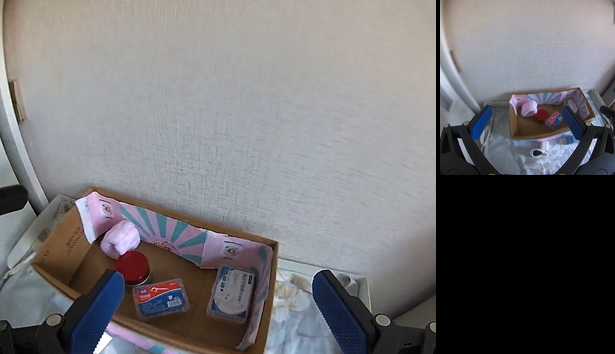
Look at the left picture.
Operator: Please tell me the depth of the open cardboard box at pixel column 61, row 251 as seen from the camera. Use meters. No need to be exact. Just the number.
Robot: 0.27
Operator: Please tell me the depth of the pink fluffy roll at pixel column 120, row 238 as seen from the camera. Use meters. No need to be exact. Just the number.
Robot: 0.31
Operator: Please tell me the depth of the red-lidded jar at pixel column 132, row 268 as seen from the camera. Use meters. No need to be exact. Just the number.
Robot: 0.30
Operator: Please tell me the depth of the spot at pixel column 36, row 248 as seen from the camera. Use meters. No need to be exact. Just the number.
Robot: 0.32
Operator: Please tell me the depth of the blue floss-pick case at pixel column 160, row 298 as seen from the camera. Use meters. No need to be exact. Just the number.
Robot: 0.28
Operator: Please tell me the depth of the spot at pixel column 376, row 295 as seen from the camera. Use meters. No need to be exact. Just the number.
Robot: 0.33
